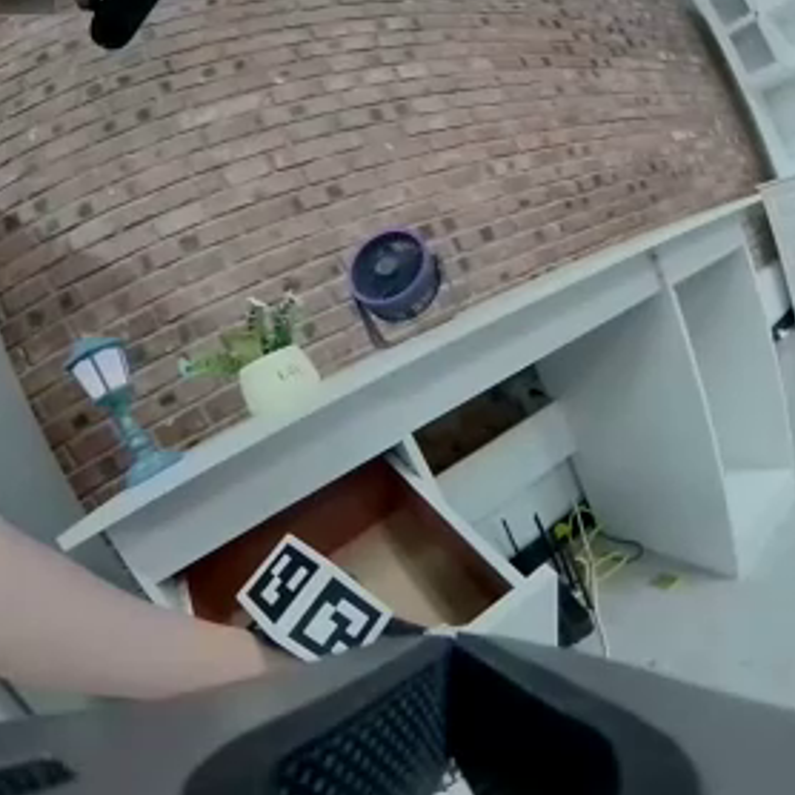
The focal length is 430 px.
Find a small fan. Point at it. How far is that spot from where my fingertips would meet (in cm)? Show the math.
Where the fingertips would meet: at (425, 627), depth ≈ 10.7 cm
Small fan: at (398, 278), depth ≈ 69.0 cm
Forward = object depth - fingertip depth = 69.0 - 10.7 = 58.3 cm
Right of the fingertips ≈ -8.1 cm
Down from the fingertips ≈ -29.2 cm
Straight-line distance = √(forward² + right² + down²) = √(58.3² + (-8.1)² + (-29.2)²) = 65.7 cm
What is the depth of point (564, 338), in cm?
58.0
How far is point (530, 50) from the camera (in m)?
1.197
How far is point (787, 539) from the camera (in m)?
0.837
